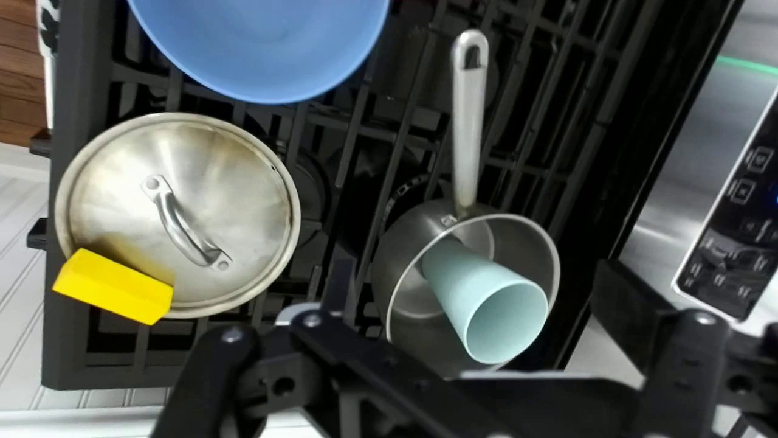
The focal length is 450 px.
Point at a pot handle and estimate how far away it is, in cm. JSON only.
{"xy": [469, 122], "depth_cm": 34.4}
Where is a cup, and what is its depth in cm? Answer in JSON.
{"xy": [467, 286], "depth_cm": 40.7}
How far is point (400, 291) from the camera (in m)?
0.508
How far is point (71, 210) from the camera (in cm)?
36.1
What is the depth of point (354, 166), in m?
0.446
